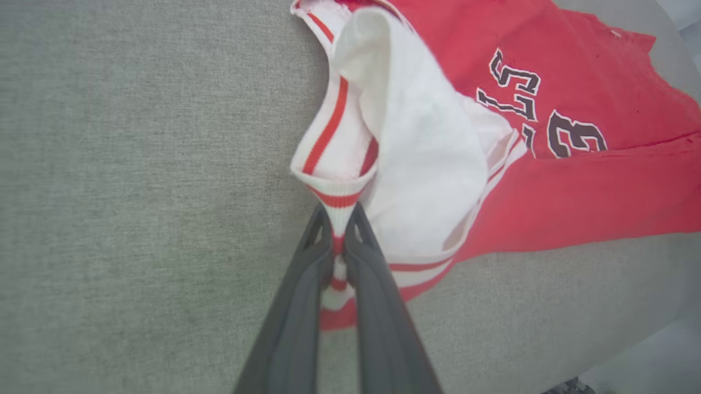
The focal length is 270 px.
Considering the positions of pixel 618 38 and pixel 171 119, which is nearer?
pixel 171 119

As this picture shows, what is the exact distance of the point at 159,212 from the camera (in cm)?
13.6

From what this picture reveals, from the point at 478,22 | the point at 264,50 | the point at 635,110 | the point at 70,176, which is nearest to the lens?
the point at 70,176

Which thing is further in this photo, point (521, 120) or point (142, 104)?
point (521, 120)

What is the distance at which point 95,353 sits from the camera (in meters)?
0.119

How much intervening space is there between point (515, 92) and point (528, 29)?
0.238 ft

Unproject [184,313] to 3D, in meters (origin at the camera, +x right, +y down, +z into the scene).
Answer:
(-0.083, 0.064, 0.132)

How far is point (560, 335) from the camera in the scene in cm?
20.6

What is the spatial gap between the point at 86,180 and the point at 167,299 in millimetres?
73

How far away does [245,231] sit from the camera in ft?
0.481

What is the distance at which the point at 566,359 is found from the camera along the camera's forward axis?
0.208 meters

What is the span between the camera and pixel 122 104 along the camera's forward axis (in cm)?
14.2

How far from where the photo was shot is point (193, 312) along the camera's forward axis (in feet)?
0.439

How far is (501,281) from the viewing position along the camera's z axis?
19.3 centimetres

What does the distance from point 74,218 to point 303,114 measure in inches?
5.12

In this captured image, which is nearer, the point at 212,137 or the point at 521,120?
the point at 212,137

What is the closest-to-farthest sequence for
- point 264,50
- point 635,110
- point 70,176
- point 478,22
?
1. point 70,176
2. point 264,50
3. point 478,22
4. point 635,110

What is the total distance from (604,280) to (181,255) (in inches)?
12.94

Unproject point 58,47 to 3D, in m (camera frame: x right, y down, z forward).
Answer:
(-0.163, -0.078, 0.140)

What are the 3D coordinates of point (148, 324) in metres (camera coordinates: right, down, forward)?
(-0.098, 0.068, 0.127)

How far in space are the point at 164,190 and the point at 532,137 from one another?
0.857 ft

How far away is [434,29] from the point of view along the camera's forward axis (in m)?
0.197
